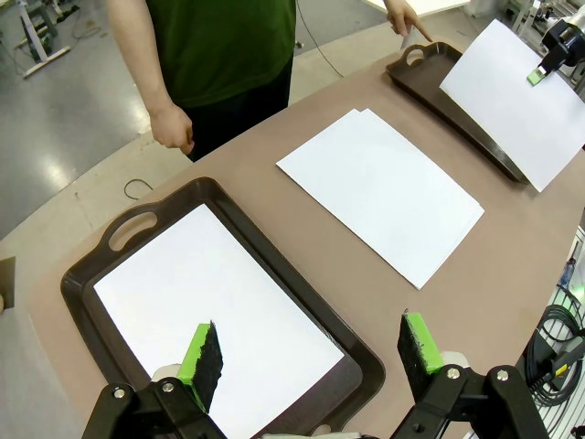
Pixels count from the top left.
- Depth check: is the spot at (420, 380) in front of the spot at (39, 107) from the camera's point of view? Reply YES or NO.
- YES.
- Let me know the depth of the spot at (78, 165).
- 152.6 cm.
- So how far away from us is the spot at (391, 303) in this picture?
- 43.9 cm.
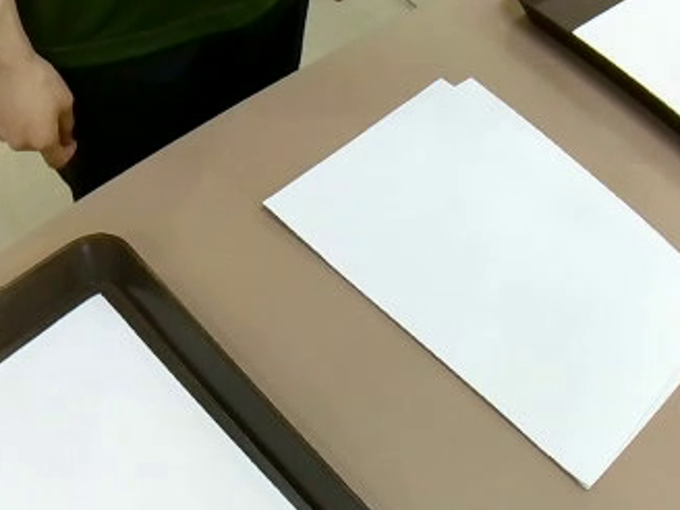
- Depth check: is the spot at (142, 482) in front of the spot at (569, 191) from the camera's point of view? Reply YES or NO.
- YES.
- Let me know the depth of the spot at (355, 486).
- 43.3 cm.
- So how far away from us is the spot at (633, 17) in this picture?
- 71.7 cm.
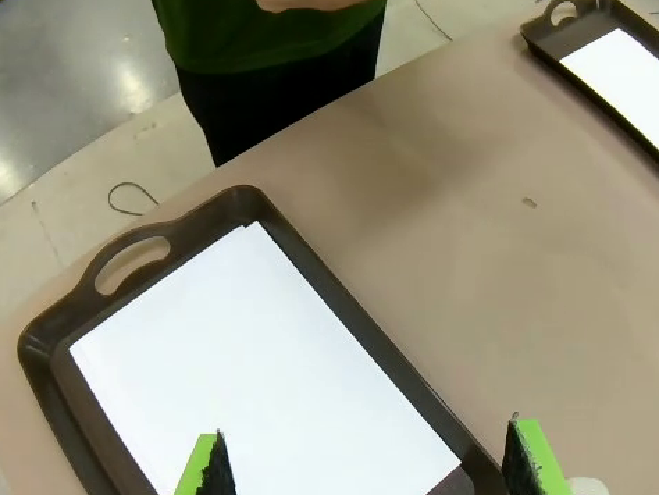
- Depth check: is the spot at (523, 209) in front of the spot at (470, 481) from the camera's point of view? Reply YES or NO.
- NO.
- Let me know the depth of the spot at (465, 420).
- 41.6 cm.
- So how far away from us is the spot at (310, 323) in this picture?
- 45.0 cm.
